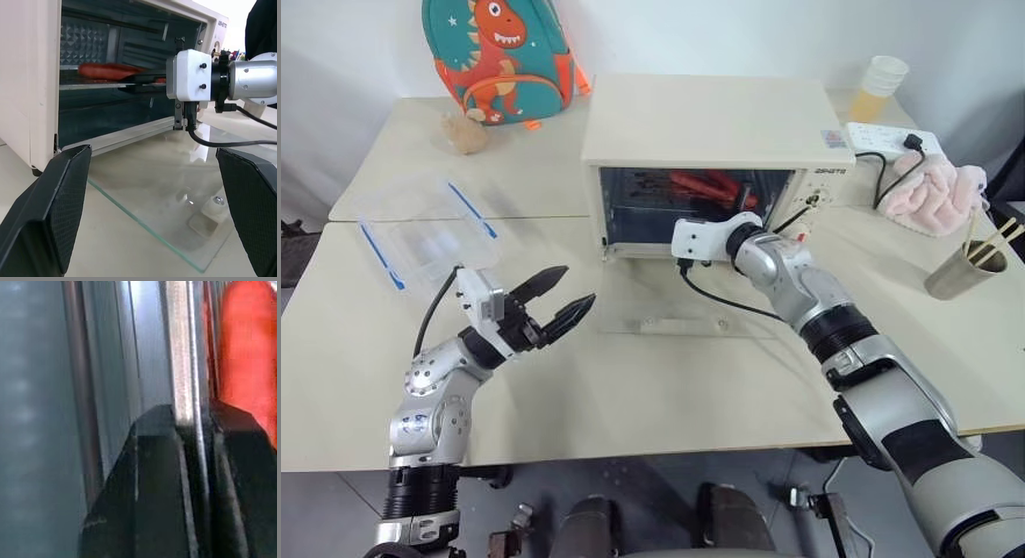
What's the range from the camera to point (184, 402)? No need to be exact.
Maybe 0.08 meters.
Point (268, 473) — depth? No need to be exact.
Looks like 0.07 meters.
Let me know the depth of point (201, 409). No need to be exact.
The camera is 0.08 meters from point (201, 409).
What is the direct line distance between point (117, 502) and point (249, 524)? No need to be exact.
They're about 0.02 meters apart.
Depth of point (249, 524) from the viewer? No need to be exact.
Its depth is about 0.06 meters.
